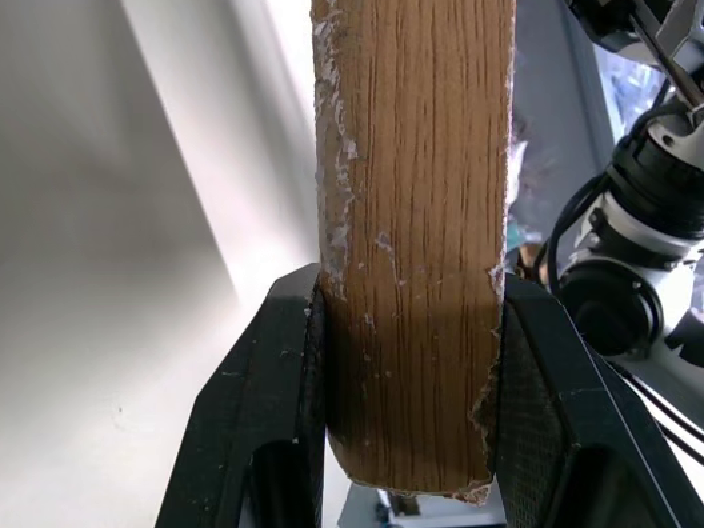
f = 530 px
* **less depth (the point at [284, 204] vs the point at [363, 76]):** the point at [363, 76]
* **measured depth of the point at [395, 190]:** 72 millimetres
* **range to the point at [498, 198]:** 71 millimetres
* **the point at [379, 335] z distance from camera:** 77 millimetres
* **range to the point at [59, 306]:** 119 millimetres
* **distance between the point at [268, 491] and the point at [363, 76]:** 54 millimetres
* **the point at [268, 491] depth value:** 62 millimetres
